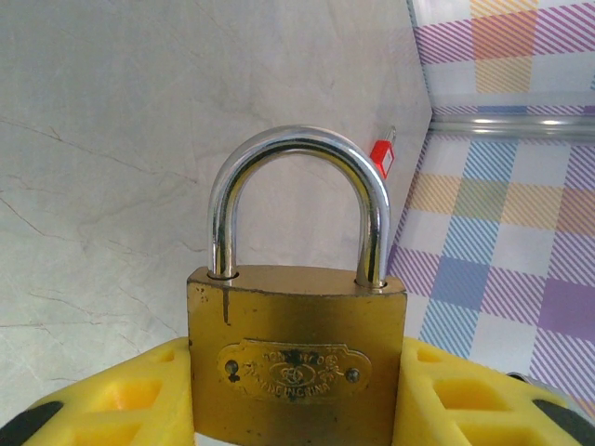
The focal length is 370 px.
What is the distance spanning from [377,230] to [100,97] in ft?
0.637

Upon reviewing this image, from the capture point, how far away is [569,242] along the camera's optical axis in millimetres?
629

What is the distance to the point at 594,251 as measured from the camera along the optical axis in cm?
60.8

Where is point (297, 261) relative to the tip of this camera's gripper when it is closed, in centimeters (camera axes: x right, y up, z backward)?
(0.5, -0.7, -31.8)

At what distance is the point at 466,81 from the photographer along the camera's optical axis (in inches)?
27.07

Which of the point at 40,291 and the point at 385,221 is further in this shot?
the point at 40,291

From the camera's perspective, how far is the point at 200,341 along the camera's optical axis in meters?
0.074

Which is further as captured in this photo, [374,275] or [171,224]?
[171,224]

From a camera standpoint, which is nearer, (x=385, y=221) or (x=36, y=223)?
(x=385, y=221)

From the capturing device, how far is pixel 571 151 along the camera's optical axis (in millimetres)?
683

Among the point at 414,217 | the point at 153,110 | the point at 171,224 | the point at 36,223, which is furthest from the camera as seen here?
the point at 414,217

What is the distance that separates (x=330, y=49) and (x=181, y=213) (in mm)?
252

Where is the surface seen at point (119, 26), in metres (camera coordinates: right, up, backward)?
(-0.098, 0.112, -0.204)

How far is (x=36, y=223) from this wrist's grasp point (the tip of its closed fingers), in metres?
0.167

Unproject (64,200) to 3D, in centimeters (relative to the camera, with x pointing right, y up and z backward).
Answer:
(-12.3, 1.3, -19.6)

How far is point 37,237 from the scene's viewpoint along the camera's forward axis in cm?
18.9

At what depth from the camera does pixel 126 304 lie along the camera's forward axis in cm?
23.9

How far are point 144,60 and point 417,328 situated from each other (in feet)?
2.095

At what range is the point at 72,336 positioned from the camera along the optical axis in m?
0.213

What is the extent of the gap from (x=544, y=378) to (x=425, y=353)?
0.658m

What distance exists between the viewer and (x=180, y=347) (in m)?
0.079

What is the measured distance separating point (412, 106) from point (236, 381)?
0.661 m

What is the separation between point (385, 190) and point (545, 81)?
0.741 metres

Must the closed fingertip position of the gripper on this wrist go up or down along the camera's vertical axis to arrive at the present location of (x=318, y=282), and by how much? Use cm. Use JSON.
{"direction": "up", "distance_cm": 2.3}

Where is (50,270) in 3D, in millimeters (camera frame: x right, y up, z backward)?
(-131, -25, -197)

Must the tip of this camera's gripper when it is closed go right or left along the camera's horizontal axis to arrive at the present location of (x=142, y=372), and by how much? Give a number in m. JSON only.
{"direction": "left", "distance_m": 0.029}

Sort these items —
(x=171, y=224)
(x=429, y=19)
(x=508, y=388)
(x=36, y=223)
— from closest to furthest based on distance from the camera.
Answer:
(x=508, y=388) < (x=36, y=223) < (x=171, y=224) < (x=429, y=19)
